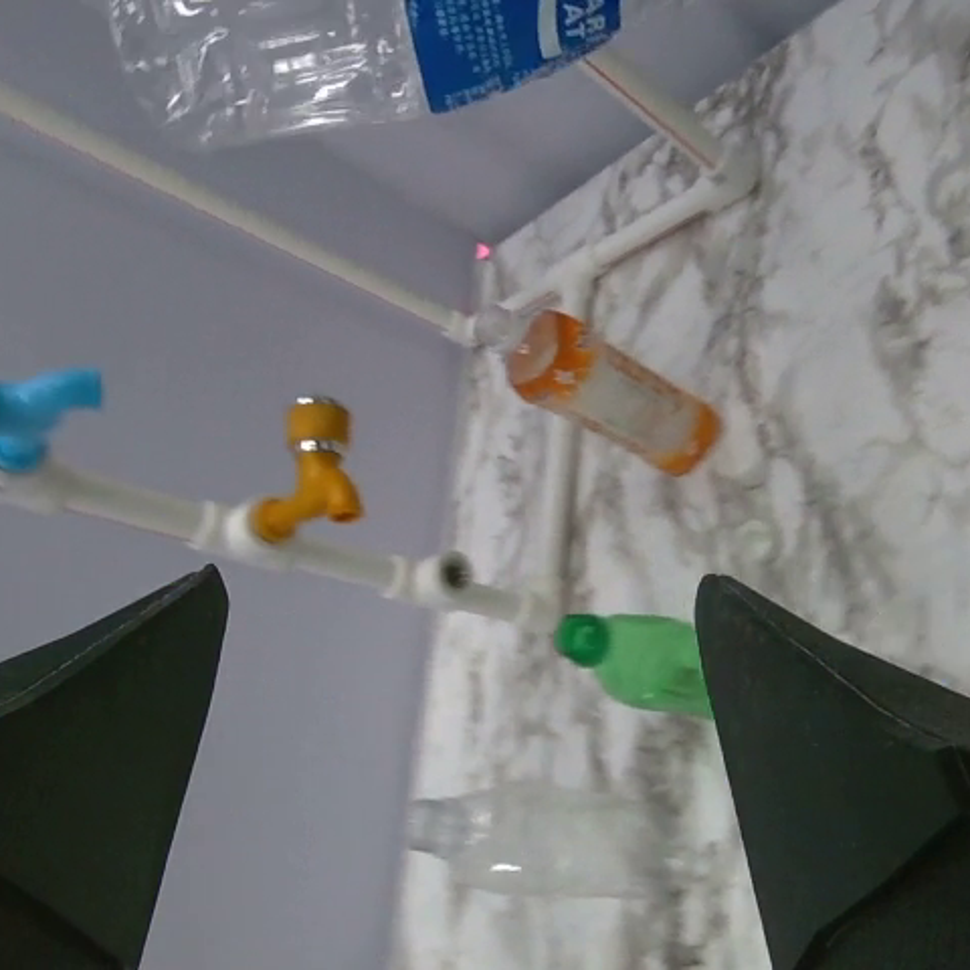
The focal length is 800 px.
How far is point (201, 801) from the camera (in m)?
0.677
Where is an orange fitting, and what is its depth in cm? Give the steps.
Position in the image: (316, 423)
Endpoints: (290, 408), (307, 520)
Size in pixels = √((307 - 290)² + (520 - 408)²) = 113 px
Actual size ≈ 6.8 cm
Distance = focal length · actual size / size in pixels = 800 · 6.8 / 113 = 48.1 cm
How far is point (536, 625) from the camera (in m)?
0.683
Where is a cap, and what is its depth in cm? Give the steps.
Position in the image: (580, 635)
Endpoints: (554, 640), (609, 640)
Size in pixels = 609 - 554 = 55 px
Actual size ≈ 3.2 cm
Distance = focal length · actual size / size in pixels = 800 · 3.2 / 55 = 46.5 cm
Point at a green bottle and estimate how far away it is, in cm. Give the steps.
Position in the image: (643, 657)
Endpoints: (630, 703), (642, 615)
Size in pixels = √((642 - 630)² + (703 - 615)²) = 89 px
Actual size ≈ 5.4 cm
Distance = focal length · actual size / size in pixels = 800 · 5.4 / 89 = 48.5 cm
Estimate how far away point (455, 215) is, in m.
1.035
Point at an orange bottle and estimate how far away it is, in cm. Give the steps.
Position in the image: (562, 368)
Endpoints: (576, 419), (612, 349)
Size in pixels = √((612 - 576)² + (419 - 349)²) = 79 px
Actual size ≈ 5.5 cm
Distance = focal length · actual size / size in pixels = 800 · 5.5 / 79 = 55.7 cm
